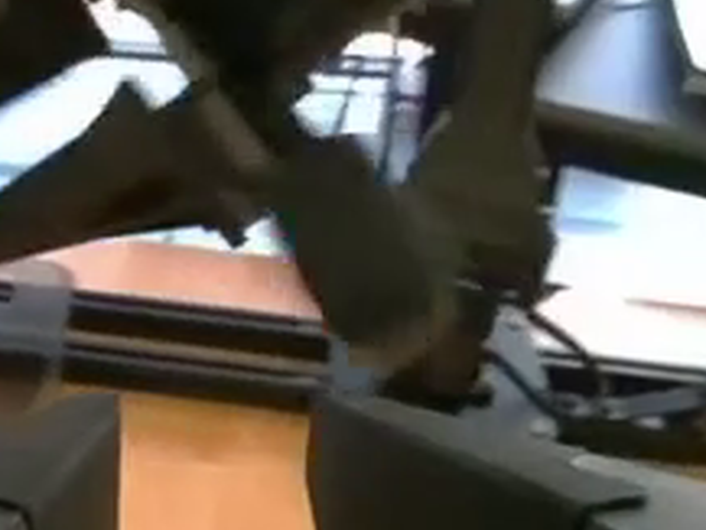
[request] Camera distance of the surface at (603, 222)?
A) 124.7 cm
B) 236.4 cm
[reply] B
[request] How far away does the surface at (496, 492) sit from the point where this was shot?
A) 3.9 cm
B) 2.0 cm
C) 7.5 cm
D) 1.1 cm
[reply] C
[request] Distance of the surface at (245, 60) from the lens?
A) 151.5 cm
B) 43.1 cm
C) 80.8 cm
D) 23.0 cm
[reply] D
[request] Estimate the distance between the camera and the surface at (613, 307).
A) 36.0 cm
B) 76.1 cm
[reply] B
[request] Report the depth value at the surface at (675, 460).
A) 65.0 cm
B) 32.9 cm
[reply] A
